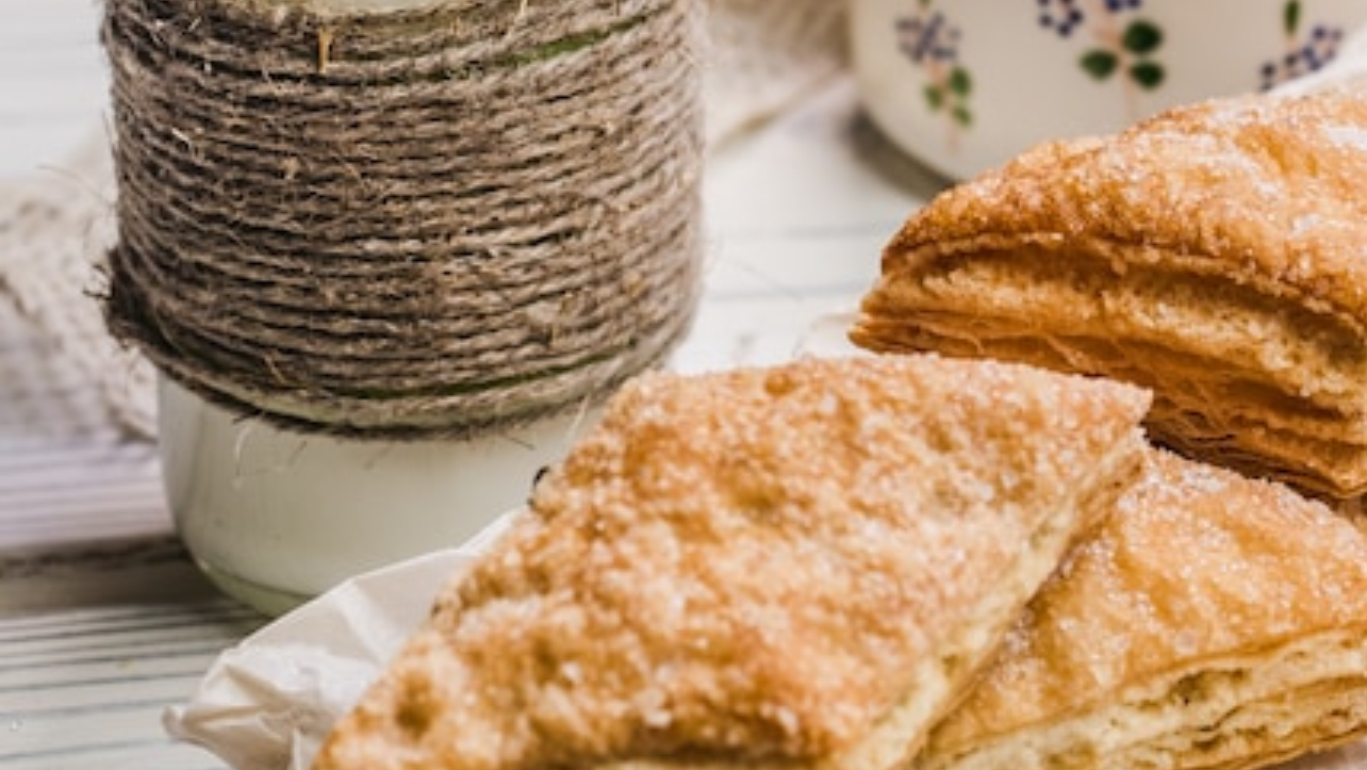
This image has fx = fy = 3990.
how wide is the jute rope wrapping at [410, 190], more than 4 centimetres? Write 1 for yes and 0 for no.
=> 1
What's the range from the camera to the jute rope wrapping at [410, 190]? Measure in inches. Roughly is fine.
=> Around 18 inches.
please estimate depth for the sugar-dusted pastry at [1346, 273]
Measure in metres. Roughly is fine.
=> Around 0.43 metres.
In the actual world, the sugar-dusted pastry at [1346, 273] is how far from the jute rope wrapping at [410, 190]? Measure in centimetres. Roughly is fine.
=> I'd say 11 centimetres.
